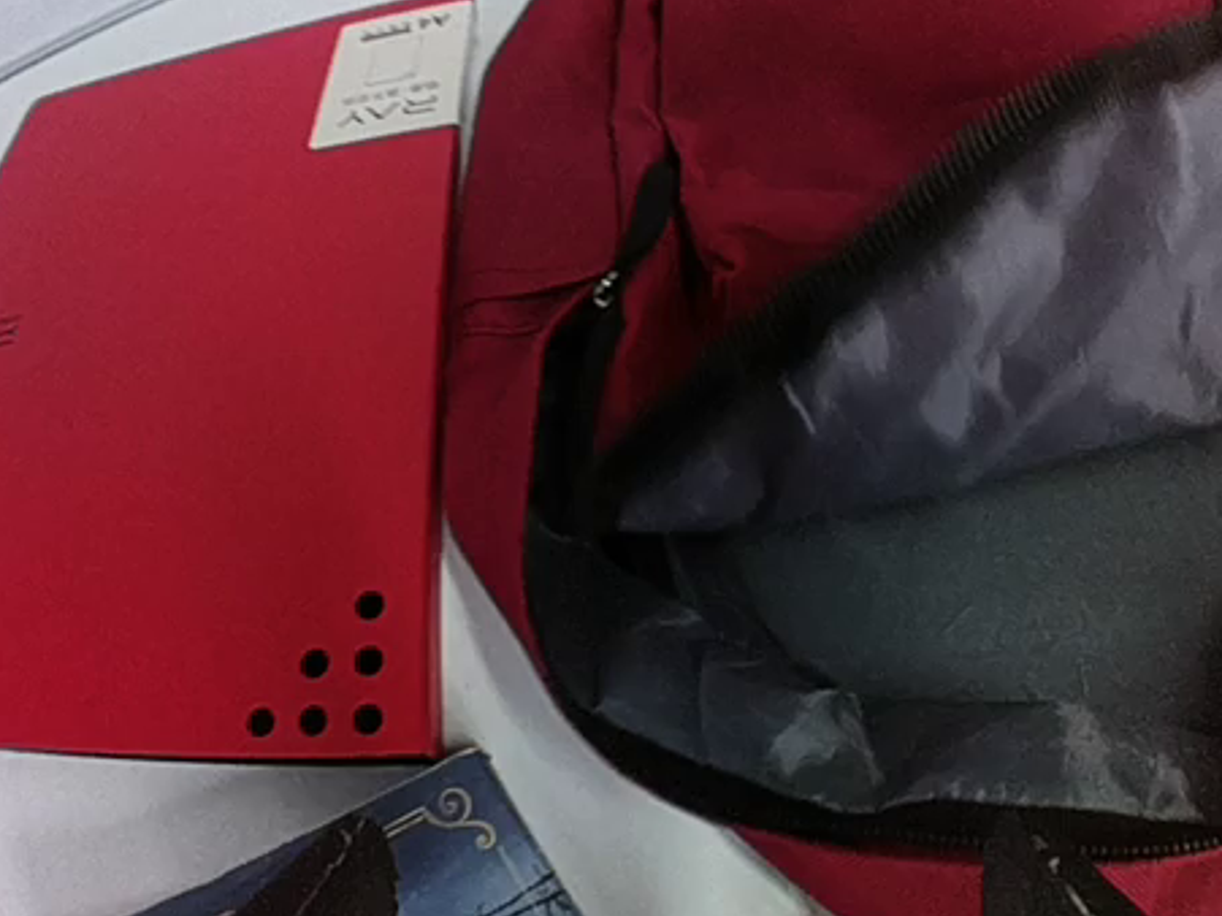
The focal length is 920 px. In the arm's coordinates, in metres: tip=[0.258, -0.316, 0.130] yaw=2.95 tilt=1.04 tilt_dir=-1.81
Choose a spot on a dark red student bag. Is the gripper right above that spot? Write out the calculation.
Dark red student bag: at (1014, 440)
Where the gripper would land: (669, 907)
Offset right in the picture ≈ 0.072 m
Offset up in the picture ≈ 0.091 m
Picture right, in the arm's axes = (cos(yaw), sin(yaw)) = (cos(2.95), sin(2.95)) = (-0.982, 0.190)
Picture up, in the arm's axes = (-sin(yaw), cos(yaw)) = (-0.190, -0.982)
Move = offset right × picture right + offset up × picture up = 0.072 × (-0.982, 0.190) + 0.091 × (-0.190, -0.982) = (-0.088, -0.076) m
Target = tip + move = (0.258, -0.316) + (-0.088, -0.076) = (0.170, -0.392) m
Length of the move = √((-0.088)² + (-0.076)²) = 0.116 m
Lined up (within 0.02 m)? 0.116 ≥ 0.02, so no
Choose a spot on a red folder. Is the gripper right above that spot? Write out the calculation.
Red folder: at (147, 532)
Where the gripper would land: (669, 907)
Offset right in the picture ≈ -0.155 m
Offset up in the picture ≈ 0.089 m
Picture right, in the arm's axes = (cos(yaw), sin(yaw)) = (cos(2.95), sin(2.95)) = (-0.982, 0.190)
Picture up, in the arm's axes = (-sin(yaw), cos(yaw)) = (-0.190, -0.982)
Move = offset right × picture right + offset up × picture up = -0.155 × (-0.982, 0.190) + 0.089 × (-0.190, -0.982) = (0.135, -0.117) m
Target = tip + move = (0.258, -0.316) + (0.135, -0.117) = (0.393, -0.433) m
Length of the move = √(0.135² + (-0.117)²) = 0.179 m
Lined up (within 0.02 m)? 0.179 ≥ 0.02, so no
